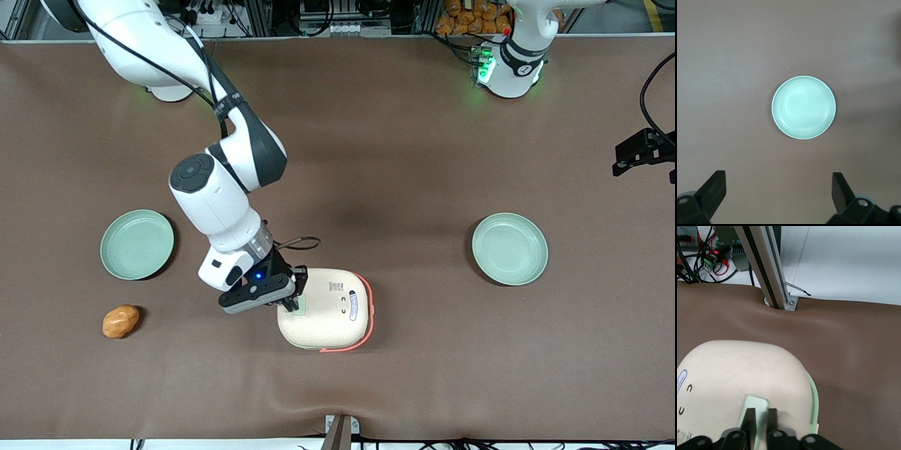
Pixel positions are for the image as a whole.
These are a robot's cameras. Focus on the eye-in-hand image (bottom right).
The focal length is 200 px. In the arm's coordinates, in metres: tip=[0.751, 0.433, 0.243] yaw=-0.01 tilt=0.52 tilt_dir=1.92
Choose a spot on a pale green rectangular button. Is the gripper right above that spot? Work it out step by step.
Pale green rectangular button: pixel (756, 404)
Going straight down, the gripper lands at: (766, 414)
Offset right in the picture ~ -0.010 m
Offset up in the picture ~ 0.009 m
Picture right, in the arm's axes = (cos(yaw), sin(yaw)) = (cos(-0.01), sin(-0.01)) = (1.000, -0.010)
Picture up, in the arm's axes = (-sin(yaw), cos(yaw)) = (0.010, 1.000)
Move = offset right * picture right + offset up * picture up = -0.010 * (1.000, -0.010) + 0.009 * (0.010, 1.000) = (-0.010, 0.009) m
Goal = tip + move = (0.751, 0.433) + (-0.010, 0.009) = (0.741, 0.442) m
Length of the move = sqrt((-0.010)**2 + 0.009**2) = 0.013 m
Lined up (within 0.02 m)? 0.013 < 0.02, so yes
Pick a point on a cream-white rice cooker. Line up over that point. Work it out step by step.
Cream-white rice cooker: pixel (728, 378)
Going straight down, the gripper lands at: (766, 414)
Offset right in the picture ~ -0.038 m
Offset up in the picture ~ 0.034 m
Picture right, in the arm's axes = (cos(yaw), sin(yaw)) = (cos(-0.01), sin(-0.01)) = (1.000, -0.010)
Picture up, in the arm's axes = (-sin(yaw), cos(yaw)) = (0.010, 1.000)
Move = offset right * picture right + offset up * picture up = -0.038 * (1.000, -0.010) + 0.034 * (0.010, 1.000) = (-0.038, 0.034) m
Goal = tip + move = (0.751, 0.433) + (-0.038, 0.034) = (0.713, 0.467) m
Length of the move = sqrt((-0.038)**2 + 0.034**2) = 0.051 m
Lined up before the move (within 0.02 m)? 0.051 >= 0.02, so no
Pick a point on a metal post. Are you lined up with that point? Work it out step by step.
Metal post: pixel (769, 267)
Going straight down, the gripper lands at: (766, 414)
Offset right in the picture ~ -0.017 m
Offset up in the picture ~ 0.235 m
Picture right, in the arm's axes = (cos(yaw), sin(yaw)) = (cos(-0.01), sin(-0.01)) = (1.000, -0.010)
Picture up, in the arm's axes = (-sin(yaw), cos(yaw)) = (0.010, 1.000)
Move = offset right * picture right + offset up * picture up = -0.017 * (1.000, -0.010) + 0.235 * (0.010, 1.000) = (-0.015, 0.235) m
Goal = tip + move = (0.751, 0.433) + (-0.015, 0.235) = (0.736, 0.668) m
Length of the move = sqrt((-0.015)**2 + 0.235**2) = 0.235 m
Lined up (within 0.02 m)? 0.235 >= 0.02, so no
